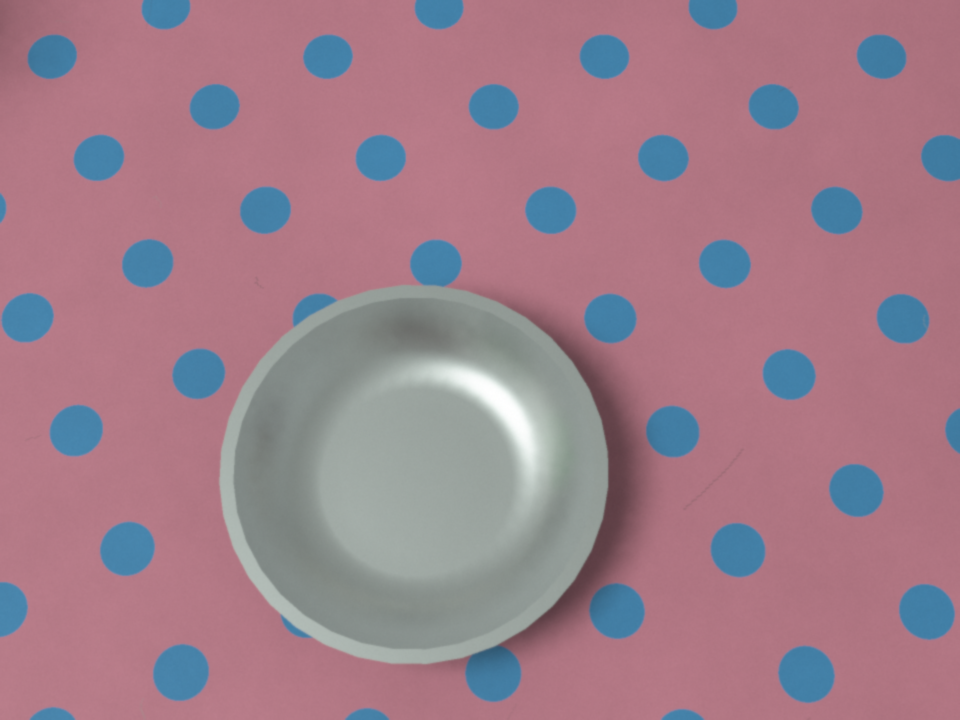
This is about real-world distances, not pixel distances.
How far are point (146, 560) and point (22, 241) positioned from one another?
0.275 feet

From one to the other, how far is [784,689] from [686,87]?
0.478ft

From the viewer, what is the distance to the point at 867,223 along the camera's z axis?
14.73 inches

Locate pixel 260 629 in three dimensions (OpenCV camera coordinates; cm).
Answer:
(-4.8, 5.9, 34.6)

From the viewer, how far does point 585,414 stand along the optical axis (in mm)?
343

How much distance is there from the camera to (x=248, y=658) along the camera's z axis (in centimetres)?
34.4

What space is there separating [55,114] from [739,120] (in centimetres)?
16.7

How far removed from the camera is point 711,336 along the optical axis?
366mm

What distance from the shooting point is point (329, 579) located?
0.343 m

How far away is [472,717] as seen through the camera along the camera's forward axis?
0.340 m

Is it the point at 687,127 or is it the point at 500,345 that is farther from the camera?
the point at 687,127

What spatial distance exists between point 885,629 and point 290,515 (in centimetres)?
13.3

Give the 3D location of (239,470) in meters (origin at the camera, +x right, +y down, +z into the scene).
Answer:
(-0.052, 0.024, 0.341)

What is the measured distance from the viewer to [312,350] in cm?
35.2

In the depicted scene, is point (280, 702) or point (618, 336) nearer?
point (280, 702)

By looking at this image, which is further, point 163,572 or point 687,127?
point 687,127

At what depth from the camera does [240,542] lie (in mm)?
335
